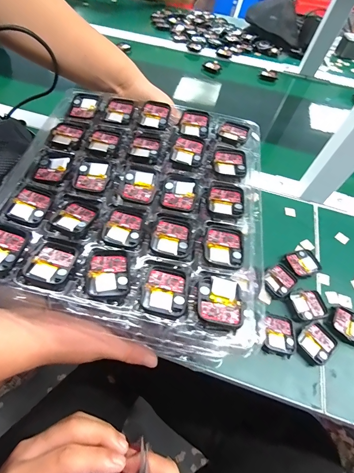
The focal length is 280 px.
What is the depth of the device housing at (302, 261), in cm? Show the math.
Edge pixels: (295, 250), (309, 276)
Real size ≈ 4.2 cm
Size in the image = √((309 - 295)² + (276 - 250)²) = 30 px
Distance from the camera = focal length · real size / size in the image = 280 · 4.2 / 30 = 39.2 cm
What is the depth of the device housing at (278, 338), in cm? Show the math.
Edge pixels: (278, 316), (279, 355)
Real size ≈ 4.7 cm
Size in the image = √((279 - 278)² + (355 - 316)²) = 39 px
Distance from the camera = focal length · real size / size in the image = 280 · 4.7 / 39 = 33.7 cm
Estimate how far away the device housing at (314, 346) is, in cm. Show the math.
Edge pixels: (301, 329), (329, 358)
Real size ≈ 4.8 cm
Size in the image = √((329 - 301)² + (358 - 329)²) = 40 px
Distance from the camera = focal length · real size / size in the image = 280 · 4.8 / 40 = 33.6 cm
